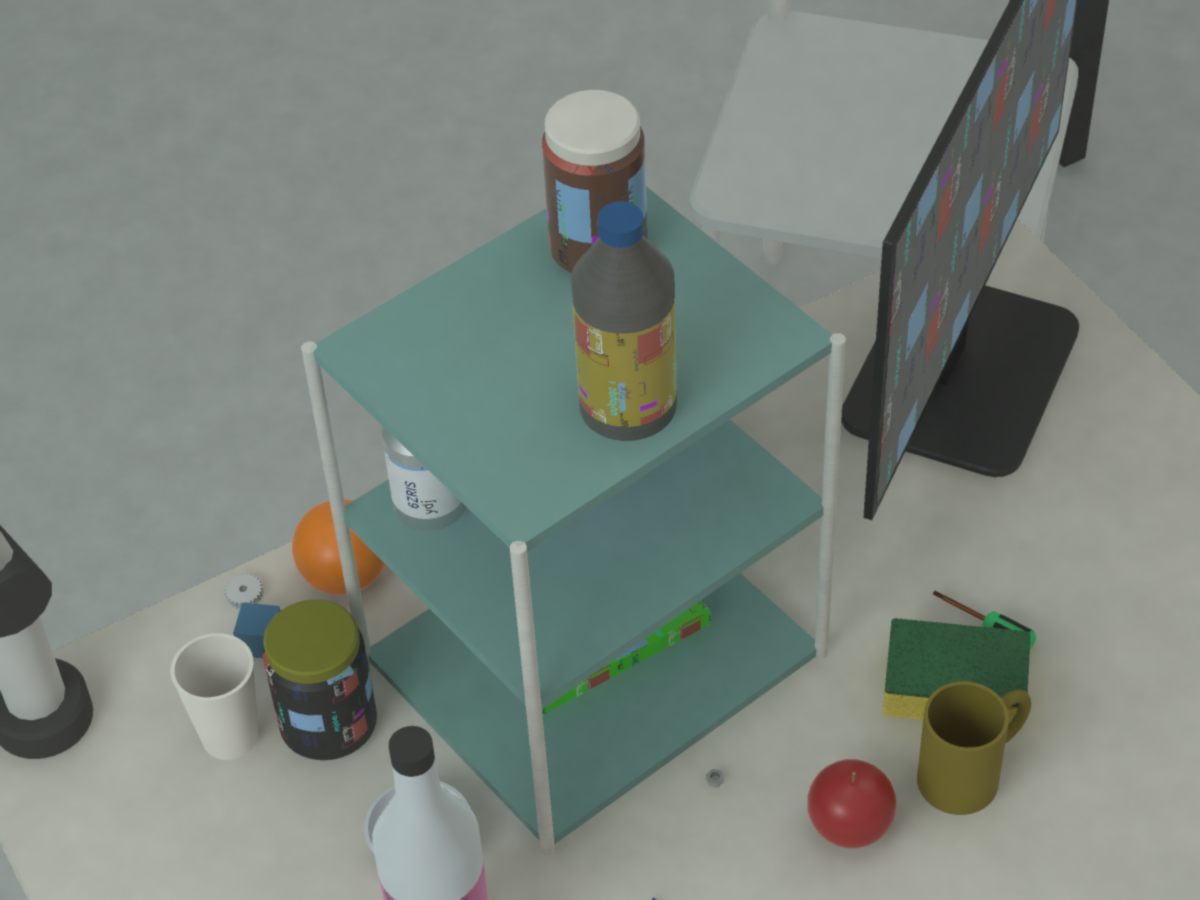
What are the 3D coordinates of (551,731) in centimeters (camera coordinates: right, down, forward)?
(-4.0, 23.0, 201.2)

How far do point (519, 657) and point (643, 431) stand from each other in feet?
0.729

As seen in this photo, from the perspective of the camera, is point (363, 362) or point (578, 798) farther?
point (578, 798)

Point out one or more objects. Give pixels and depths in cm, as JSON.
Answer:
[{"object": "mug", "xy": [966, 726], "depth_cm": 197.2}, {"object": "bottle", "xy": [625, 329], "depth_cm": 163.6}]

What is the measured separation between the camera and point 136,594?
130.26 inches

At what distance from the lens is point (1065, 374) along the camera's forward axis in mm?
2263

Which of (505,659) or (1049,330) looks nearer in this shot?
(505,659)

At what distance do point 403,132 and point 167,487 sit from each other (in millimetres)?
781

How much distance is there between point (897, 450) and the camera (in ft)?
6.767

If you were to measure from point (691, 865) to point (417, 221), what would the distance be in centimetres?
197.8

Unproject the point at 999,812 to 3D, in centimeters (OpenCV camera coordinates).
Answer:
(31.7, 28.8, 195.8)

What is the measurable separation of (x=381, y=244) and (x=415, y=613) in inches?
66.69

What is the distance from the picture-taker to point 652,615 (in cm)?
185.3

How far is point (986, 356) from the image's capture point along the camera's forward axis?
2268mm

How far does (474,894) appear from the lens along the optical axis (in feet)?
5.794

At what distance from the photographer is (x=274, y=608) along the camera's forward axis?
2077mm

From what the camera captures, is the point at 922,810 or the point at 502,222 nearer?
the point at 922,810

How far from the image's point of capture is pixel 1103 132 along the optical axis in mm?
3839
